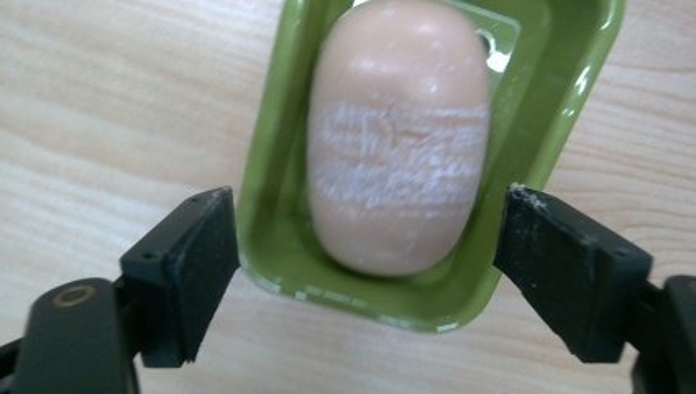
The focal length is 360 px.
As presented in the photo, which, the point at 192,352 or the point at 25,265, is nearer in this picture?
the point at 192,352

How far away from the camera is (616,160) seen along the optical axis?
0.14 m

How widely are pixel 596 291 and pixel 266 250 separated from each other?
97 millimetres

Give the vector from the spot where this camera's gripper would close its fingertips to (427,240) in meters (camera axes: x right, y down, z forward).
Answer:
(0.017, 0.008, 0.003)

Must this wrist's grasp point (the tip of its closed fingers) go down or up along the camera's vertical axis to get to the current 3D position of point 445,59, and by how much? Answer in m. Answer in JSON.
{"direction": "up", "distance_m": 0.046}

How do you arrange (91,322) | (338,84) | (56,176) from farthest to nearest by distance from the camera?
(56,176), (338,84), (91,322)

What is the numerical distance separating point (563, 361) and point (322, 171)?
15.3cm

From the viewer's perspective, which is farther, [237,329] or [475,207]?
[237,329]

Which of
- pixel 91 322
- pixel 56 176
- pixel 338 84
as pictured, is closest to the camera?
pixel 91 322

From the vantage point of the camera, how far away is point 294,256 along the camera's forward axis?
0.13 m

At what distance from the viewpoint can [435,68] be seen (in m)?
0.10

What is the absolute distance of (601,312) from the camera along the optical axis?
6.6cm

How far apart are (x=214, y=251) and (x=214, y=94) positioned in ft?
0.26

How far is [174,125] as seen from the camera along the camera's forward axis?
0.14 meters

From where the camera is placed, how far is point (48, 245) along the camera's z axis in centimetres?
16.1

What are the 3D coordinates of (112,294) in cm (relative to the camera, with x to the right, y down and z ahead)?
(-4.0, 1.7, 6.1)

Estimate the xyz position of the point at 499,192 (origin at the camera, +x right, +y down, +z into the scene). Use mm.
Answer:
(54, -1, 126)

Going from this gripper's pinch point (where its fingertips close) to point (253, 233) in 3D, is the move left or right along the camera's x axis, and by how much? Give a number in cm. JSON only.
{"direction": "left", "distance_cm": 4.0}

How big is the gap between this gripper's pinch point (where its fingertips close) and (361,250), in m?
0.01

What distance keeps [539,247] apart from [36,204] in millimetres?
195

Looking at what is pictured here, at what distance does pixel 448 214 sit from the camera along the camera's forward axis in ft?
0.35

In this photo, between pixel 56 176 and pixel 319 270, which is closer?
pixel 319 270

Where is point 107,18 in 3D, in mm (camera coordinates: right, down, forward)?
(-89, -66, 132)

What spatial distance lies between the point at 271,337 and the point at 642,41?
19.8 centimetres

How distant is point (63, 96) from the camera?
5.56 inches

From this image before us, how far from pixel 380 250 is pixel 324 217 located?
0.02 meters

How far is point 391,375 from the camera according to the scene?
177 mm
